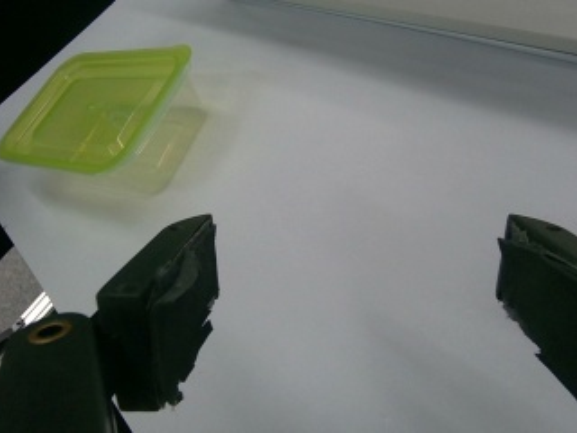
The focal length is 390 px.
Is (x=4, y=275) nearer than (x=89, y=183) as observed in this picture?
No

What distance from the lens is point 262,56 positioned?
32.6 centimetres

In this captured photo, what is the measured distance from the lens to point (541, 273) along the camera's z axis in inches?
2.98

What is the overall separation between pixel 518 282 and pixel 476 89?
181 mm

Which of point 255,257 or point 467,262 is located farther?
point 255,257

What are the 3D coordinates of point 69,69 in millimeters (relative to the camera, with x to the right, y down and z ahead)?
(-180, -122, 340)

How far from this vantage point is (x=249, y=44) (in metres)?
0.34

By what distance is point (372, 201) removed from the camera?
219mm

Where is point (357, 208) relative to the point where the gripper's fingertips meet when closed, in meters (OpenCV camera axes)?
(0.021, -0.011, 0.110)

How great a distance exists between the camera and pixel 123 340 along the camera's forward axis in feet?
0.23

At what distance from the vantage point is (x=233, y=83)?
1.060 feet

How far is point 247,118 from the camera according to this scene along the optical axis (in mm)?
296

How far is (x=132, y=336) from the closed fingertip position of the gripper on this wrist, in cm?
6.4

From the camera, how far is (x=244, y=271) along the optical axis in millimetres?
232

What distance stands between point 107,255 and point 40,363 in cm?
24.1

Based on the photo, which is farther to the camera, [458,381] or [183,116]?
[183,116]

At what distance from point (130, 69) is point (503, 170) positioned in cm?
26.9

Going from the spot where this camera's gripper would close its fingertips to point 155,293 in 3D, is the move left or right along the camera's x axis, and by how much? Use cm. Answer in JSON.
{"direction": "left", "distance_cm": 4.2}

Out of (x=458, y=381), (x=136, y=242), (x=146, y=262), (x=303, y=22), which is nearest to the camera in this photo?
(x=146, y=262)

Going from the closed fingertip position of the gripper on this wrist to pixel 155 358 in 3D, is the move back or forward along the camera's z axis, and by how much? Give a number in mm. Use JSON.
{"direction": "back", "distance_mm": 42}

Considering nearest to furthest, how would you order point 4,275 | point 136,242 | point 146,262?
1. point 146,262
2. point 136,242
3. point 4,275

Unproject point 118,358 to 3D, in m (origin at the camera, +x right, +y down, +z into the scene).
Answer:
(-0.029, 0.024, 0.070)

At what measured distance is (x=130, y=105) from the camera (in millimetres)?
280

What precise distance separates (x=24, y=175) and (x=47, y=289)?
0.14m

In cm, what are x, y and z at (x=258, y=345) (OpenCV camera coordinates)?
(-1.5, 6.7, 20.6)

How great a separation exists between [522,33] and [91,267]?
0.32 meters

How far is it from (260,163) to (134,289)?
20.6cm
